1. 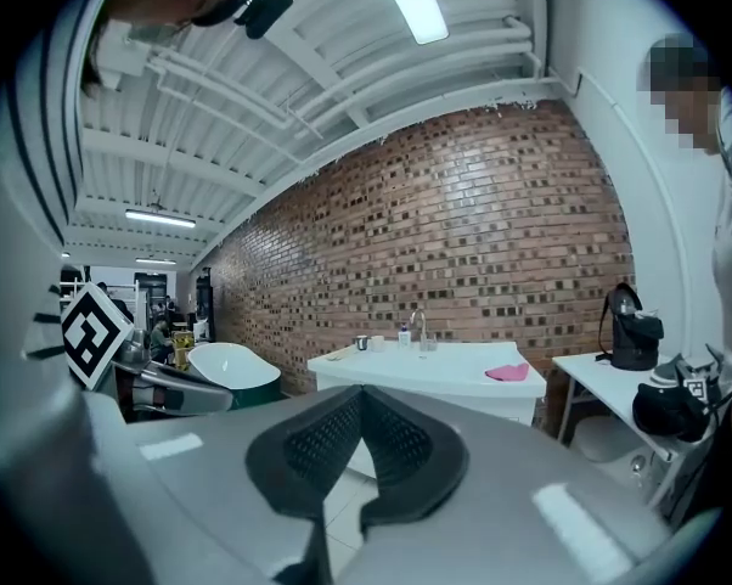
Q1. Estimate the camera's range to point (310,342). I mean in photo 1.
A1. Relative to the camera, point (310,342) sits at a depth of 5.3 ft.

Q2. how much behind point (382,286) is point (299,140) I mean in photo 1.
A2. From the viewpoint, point (299,140) is farther than point (382,286) by approximately 1.2 ft.

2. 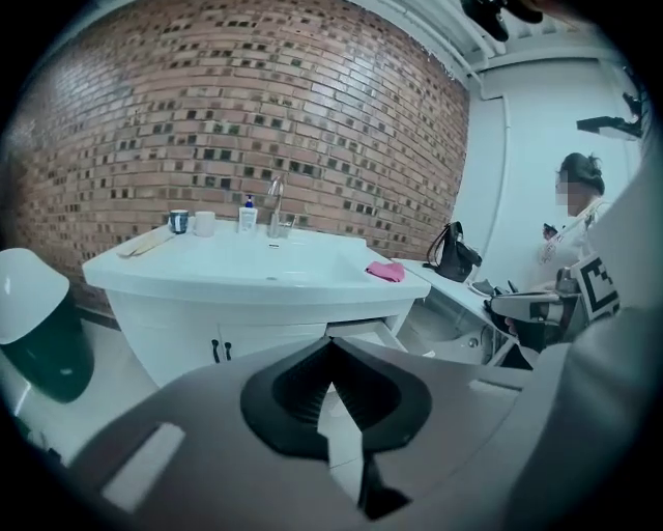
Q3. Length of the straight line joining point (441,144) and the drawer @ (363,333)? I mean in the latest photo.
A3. As the crow flies, point (441,144) to the drawer @ (363,333) is 4.6 ft.

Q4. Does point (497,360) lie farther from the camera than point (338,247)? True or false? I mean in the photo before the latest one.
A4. false

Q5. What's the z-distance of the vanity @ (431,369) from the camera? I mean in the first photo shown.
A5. From the lens, the vanity @ (431,369) is about 2.5 ft away.

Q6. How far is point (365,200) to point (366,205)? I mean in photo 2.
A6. As the crow flies, point (365,200) to point (366,205) is 0.1 ft.

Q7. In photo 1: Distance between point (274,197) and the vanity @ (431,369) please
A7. Point (274,197) and the vanity @ (431,369) are 8.1 ft apart.

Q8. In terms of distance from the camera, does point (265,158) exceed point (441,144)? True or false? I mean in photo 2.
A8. false

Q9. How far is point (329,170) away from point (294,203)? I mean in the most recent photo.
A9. Point (294,203) lies at a distance from point (329,170) of about 0.8 ft.

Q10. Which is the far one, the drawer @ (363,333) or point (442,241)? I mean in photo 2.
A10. Looking at the drawer @ (363,333) and point (442,241), the one further back is point (442,241).

